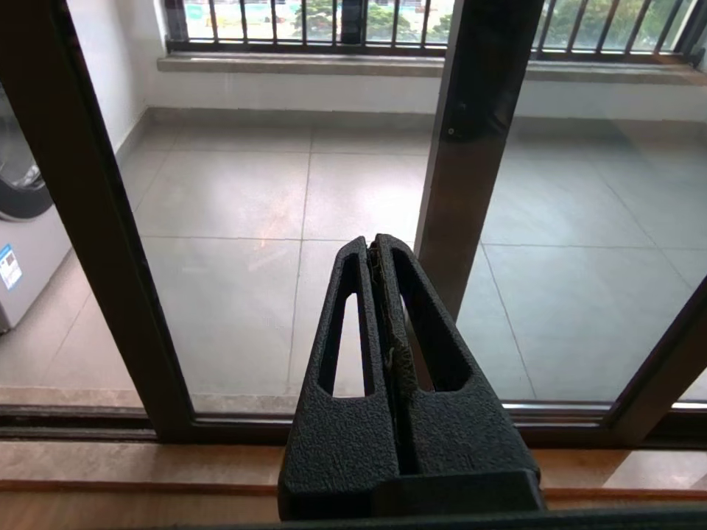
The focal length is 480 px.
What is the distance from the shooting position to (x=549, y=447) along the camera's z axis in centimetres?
101.0

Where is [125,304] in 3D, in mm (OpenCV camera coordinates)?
(-355, 61, 715)

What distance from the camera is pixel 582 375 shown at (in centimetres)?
89.0

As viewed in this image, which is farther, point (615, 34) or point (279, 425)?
point (279, 425)

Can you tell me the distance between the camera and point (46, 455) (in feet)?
3.075

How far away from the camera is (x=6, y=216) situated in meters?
1.080

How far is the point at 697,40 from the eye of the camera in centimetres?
48.1

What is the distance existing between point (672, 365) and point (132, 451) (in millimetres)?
1045

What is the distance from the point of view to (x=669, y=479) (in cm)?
97.7

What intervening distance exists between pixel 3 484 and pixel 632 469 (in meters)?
1.278

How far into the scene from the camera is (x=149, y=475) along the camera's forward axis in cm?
92.5

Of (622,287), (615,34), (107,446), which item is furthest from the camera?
(107,446)

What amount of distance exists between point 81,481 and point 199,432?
24.1 cm

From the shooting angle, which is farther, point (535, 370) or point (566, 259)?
point (535, 370)

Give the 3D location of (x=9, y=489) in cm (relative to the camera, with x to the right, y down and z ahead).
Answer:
(-68.5, 44.9, 89.8)

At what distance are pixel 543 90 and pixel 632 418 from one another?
28.76 inches

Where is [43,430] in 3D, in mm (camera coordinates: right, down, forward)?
(-674, 359, 983)

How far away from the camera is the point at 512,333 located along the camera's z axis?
0.802 m

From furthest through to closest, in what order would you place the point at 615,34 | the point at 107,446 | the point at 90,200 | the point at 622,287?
1. the point at 107,446
2. the point at 622,287
3. the point at 90,200
4. the point at 615,34

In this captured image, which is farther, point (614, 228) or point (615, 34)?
point (614, 228)

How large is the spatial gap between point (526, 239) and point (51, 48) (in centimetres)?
61.5

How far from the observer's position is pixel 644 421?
0.950m

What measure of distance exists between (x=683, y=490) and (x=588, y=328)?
0.473 meters
